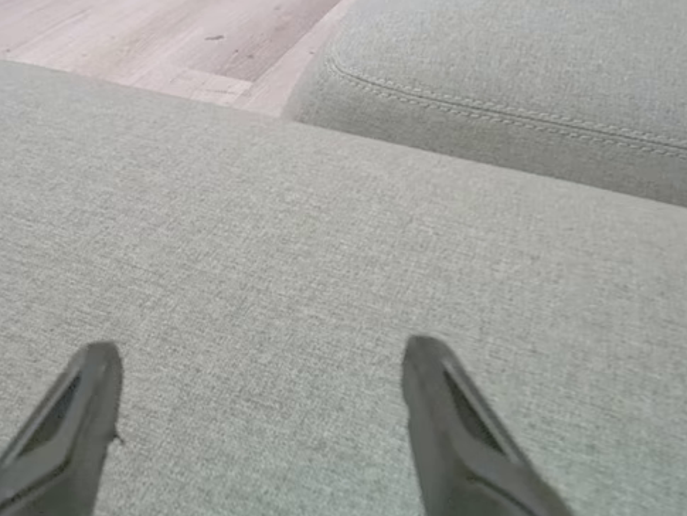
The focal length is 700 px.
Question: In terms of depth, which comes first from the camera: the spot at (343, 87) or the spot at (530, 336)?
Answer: spot at (530, 336)

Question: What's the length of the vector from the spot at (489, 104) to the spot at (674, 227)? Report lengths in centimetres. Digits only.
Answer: 18.5

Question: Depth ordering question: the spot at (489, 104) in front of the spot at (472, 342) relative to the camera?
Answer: no

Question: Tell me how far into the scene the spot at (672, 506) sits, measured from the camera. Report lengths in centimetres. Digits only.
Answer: 16.9

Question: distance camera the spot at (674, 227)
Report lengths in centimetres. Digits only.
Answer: 28.9

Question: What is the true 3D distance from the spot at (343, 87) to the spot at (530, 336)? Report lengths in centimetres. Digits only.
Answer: 30.4

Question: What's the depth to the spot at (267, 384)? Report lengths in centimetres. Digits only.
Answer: 18.4

